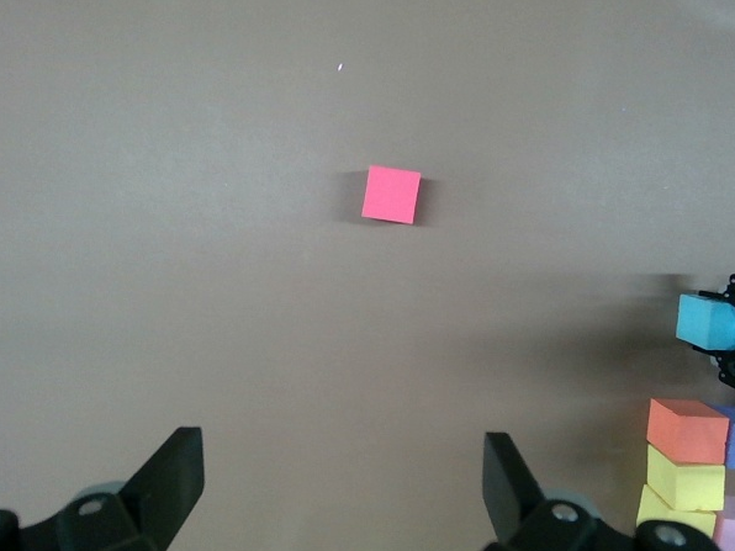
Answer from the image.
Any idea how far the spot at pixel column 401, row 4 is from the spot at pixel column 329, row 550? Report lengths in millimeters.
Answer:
About 735 mm
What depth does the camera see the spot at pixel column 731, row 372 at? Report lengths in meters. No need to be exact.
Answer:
About 0.56 m
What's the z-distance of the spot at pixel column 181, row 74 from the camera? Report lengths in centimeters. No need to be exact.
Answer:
About 61 cm
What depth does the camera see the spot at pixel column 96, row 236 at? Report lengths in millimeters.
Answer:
About 632 mm
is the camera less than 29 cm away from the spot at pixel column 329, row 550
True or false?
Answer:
False
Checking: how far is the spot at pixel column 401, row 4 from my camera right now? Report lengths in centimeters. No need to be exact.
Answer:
About 59 cm
